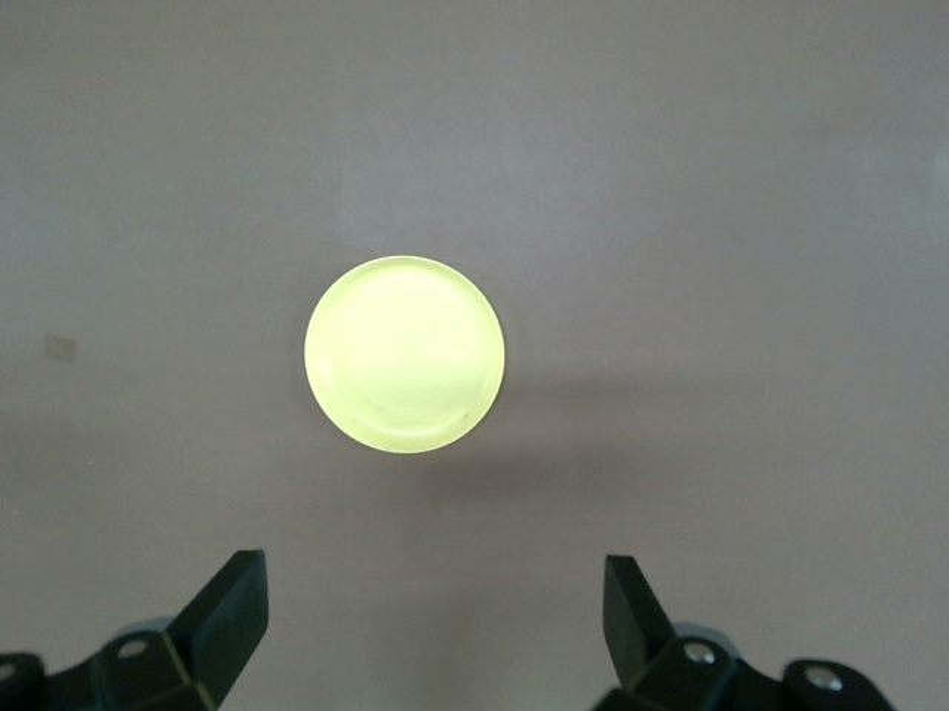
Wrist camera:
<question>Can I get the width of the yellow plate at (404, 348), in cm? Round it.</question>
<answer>About 19 centimeters.</answer>
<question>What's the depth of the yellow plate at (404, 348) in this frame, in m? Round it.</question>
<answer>Maybe 0.54 meters.</answer>
